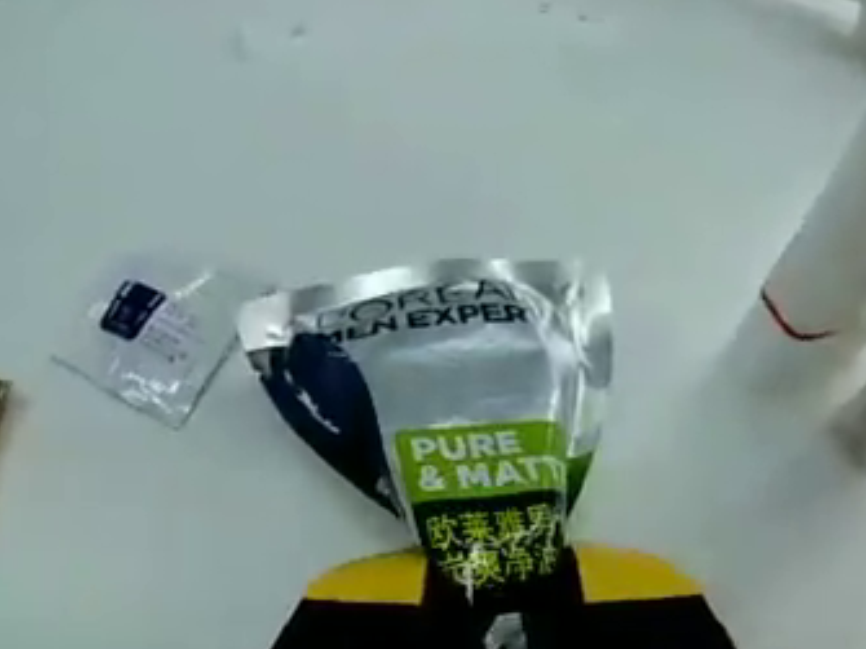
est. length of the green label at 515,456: 35 millimetres
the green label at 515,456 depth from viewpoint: 114 millimetres
